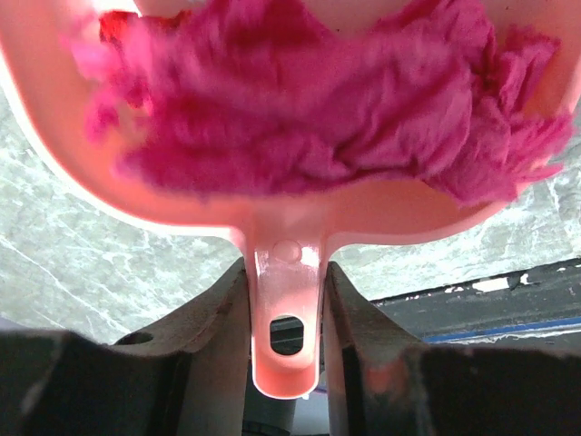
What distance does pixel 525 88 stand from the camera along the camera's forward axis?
95 millimetres

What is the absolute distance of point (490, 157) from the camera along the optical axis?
0.317 feet

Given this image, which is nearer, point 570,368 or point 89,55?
point 570,368

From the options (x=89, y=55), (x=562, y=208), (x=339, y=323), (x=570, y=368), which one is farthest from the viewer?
(x=562, y=208)

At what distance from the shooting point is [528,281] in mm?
214

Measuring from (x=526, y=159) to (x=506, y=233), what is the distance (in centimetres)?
10.5

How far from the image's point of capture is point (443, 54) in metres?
0.09

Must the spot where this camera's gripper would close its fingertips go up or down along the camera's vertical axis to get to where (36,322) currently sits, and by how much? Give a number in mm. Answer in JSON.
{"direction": "down", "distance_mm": 90}

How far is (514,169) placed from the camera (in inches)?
3.94

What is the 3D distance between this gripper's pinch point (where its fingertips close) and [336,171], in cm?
5.9

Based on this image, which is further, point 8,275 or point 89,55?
point 8,275

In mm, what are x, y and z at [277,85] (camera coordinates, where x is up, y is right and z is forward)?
(32, -3, 96)

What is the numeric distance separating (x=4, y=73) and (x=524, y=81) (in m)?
0.13

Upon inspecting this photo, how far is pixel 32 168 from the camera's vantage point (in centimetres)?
21.3

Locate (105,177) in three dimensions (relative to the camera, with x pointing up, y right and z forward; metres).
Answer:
(0.012, -0.055, 0.120)

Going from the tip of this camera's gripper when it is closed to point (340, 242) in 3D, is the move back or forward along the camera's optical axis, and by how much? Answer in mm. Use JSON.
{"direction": "back", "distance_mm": 29}

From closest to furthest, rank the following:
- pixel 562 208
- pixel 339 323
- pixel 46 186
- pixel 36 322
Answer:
pixel 339 323 < pixel 562 208 < pixel 46 186 < pixel 36 322

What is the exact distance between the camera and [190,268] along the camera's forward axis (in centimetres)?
27.2

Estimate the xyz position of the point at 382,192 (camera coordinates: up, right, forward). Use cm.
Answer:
(0.8, 3.0, 12.5)

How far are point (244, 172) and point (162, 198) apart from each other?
3.6 centimetres

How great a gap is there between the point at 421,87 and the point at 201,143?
5.6 centimetres

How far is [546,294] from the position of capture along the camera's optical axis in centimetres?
22.2

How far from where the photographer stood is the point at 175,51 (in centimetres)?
9.6

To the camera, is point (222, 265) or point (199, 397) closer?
point (199, 397)

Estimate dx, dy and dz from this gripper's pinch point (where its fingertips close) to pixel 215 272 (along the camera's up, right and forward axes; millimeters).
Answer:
(-18, -51, 120)
